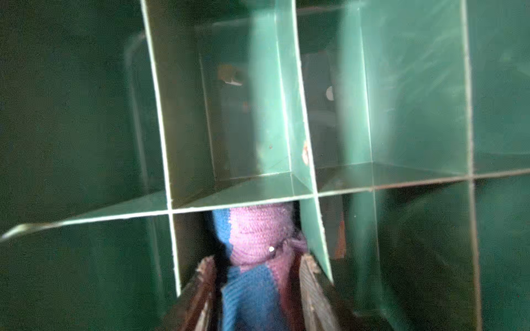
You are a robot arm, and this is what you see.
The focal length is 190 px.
**Question:** Tell me the up/down offset of the purple sock near <258, 234> relative to the end effector's line of sight in the wrist image.
**Answer:** up 1.2 cm

**Question:** How far is it, along the gripper's heading, from the fingertips to the purple sock near <258, 234>?
**Answer:** 0.8 cm

